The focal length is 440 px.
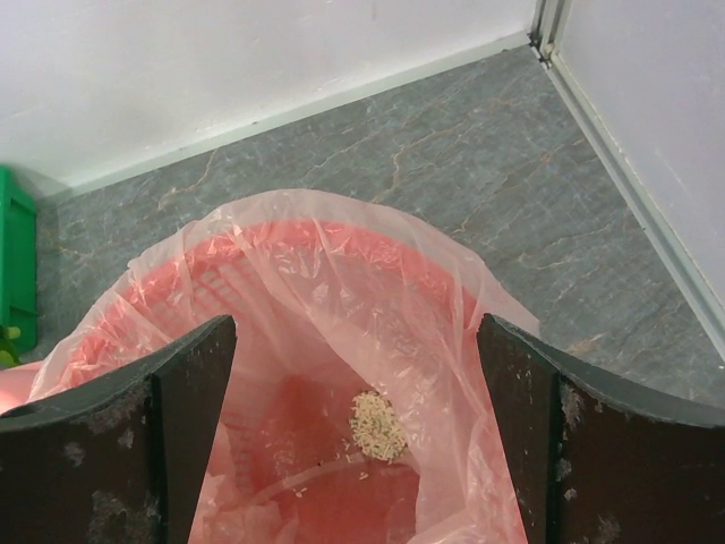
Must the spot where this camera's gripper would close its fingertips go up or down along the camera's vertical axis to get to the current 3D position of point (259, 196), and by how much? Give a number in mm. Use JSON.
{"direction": "up", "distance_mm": 63}

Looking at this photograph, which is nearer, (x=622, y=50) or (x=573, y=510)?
(x=573, y=510)

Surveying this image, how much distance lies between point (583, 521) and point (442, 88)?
21.39 inches

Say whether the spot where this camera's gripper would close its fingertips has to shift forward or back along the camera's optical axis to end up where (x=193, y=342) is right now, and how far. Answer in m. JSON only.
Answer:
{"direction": "back", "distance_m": 0.032}

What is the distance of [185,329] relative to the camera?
0.268 metres

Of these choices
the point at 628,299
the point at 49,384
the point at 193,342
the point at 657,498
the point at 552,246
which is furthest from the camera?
the point at 552,246

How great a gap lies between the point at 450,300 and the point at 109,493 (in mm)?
165

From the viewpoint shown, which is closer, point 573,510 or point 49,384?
point 573,510

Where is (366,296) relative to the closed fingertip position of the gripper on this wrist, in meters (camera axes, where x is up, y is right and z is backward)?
(0.005, 0.006, -0.102)

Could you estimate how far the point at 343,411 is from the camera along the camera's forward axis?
408 mm

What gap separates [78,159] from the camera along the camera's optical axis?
0.576 metres

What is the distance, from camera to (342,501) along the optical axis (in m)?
0.373

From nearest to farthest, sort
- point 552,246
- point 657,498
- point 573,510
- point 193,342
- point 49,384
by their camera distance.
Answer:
1. point 657,498
2. point 573,510
3. point 193,342
4. point 49,384
5. point 552,246

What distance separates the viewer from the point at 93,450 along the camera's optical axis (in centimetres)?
7.2

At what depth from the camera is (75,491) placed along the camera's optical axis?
6.7cm

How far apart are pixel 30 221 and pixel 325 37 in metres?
0.440

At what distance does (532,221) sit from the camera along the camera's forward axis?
1.507ft

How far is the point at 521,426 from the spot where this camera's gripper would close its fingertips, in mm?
61

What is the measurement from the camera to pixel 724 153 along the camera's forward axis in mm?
379

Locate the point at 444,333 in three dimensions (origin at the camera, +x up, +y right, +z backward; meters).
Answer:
(-0.031, 0.042, -0.223)

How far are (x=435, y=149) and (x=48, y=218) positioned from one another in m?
0.509

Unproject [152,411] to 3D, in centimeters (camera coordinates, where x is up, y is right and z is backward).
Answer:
(-2.9, -4.4, -9.2)

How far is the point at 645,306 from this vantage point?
0.408 m

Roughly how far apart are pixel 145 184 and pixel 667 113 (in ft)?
1.965

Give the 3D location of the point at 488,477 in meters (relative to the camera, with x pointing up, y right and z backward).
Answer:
(-0.091, 0.057, -0.195)

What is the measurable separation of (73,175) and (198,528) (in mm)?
529

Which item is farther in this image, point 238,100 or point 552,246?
point 238,100
